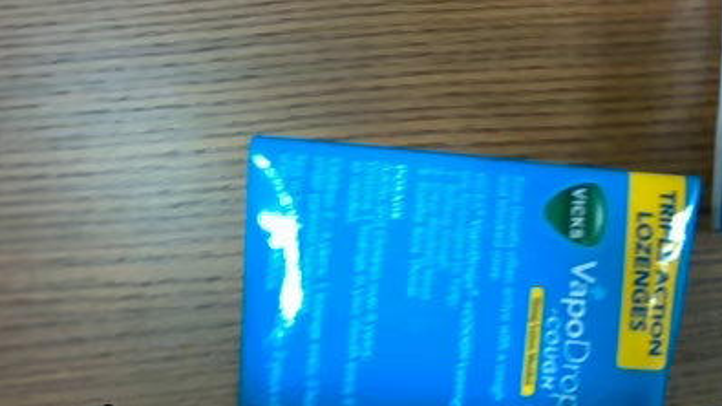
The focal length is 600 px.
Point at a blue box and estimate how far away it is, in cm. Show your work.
Position in the image: (467, 280)
Edge pixels: (242, 344), (666, 384)
Size in the image = √((666 - 242)² + (384 - 344)²) = 426 px
Physical size ≈ 7.4 cm
Depth = focal length · physical size / size in the image = 600 · 7.4 / 426 = 10.4 cm
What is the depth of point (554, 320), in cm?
10.1
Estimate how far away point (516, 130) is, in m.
0.134
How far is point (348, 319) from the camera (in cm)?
10.2
